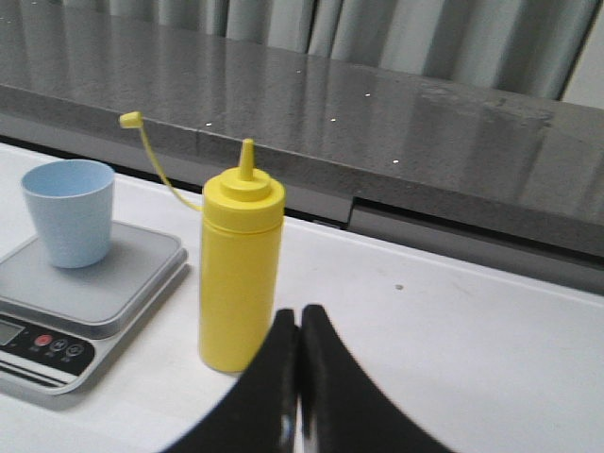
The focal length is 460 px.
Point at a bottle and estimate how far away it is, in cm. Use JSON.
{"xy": [243, 200], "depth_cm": 33.0}
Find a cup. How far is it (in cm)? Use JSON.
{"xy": [80, 243], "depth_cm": 41.5}
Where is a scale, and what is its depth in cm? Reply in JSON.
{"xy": [66, 318], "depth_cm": 38.4}
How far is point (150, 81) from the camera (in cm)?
77.6
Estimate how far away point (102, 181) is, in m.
0.44
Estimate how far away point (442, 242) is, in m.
0.61
